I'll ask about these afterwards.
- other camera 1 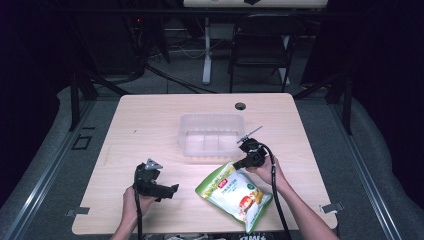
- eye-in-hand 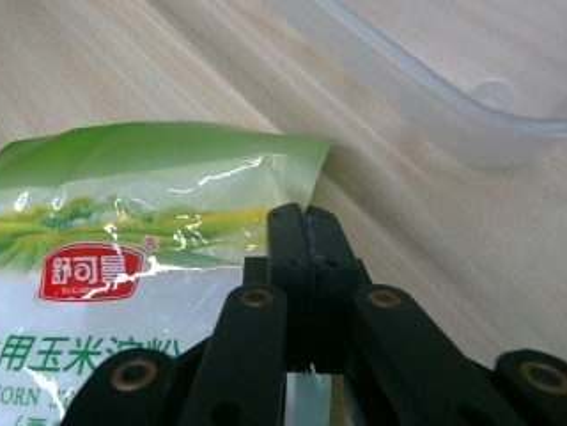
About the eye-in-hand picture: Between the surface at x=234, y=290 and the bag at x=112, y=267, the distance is 6.6 centimetres.
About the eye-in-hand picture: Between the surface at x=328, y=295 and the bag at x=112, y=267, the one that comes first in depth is the surface at x=328, y=295.
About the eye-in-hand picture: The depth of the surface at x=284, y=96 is 14.2 centimetres.
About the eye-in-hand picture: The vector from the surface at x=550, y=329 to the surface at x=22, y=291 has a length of 16.5 centimetres.
